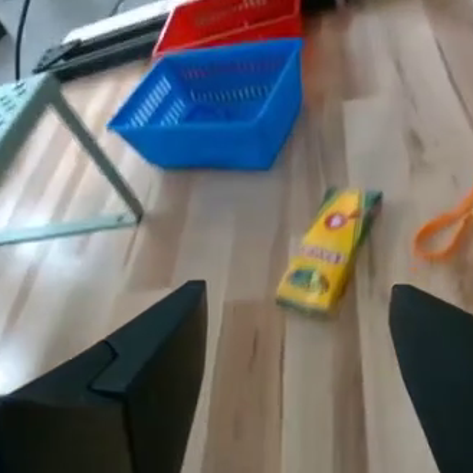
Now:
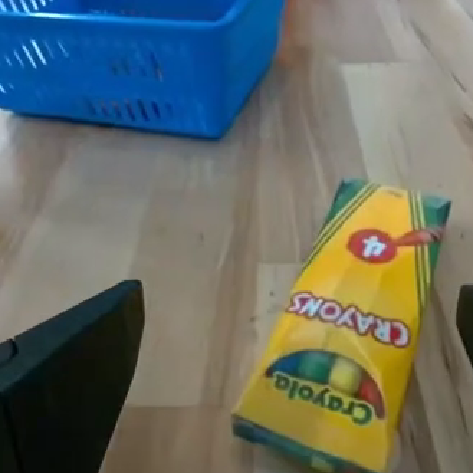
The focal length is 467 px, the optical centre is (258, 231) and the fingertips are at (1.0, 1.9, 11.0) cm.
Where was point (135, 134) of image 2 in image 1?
[224, 170]
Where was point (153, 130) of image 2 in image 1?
[233, 167]
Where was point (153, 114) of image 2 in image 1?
[236, 161]
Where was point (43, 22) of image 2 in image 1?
[169, 130]
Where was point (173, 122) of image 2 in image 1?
[242, 164]
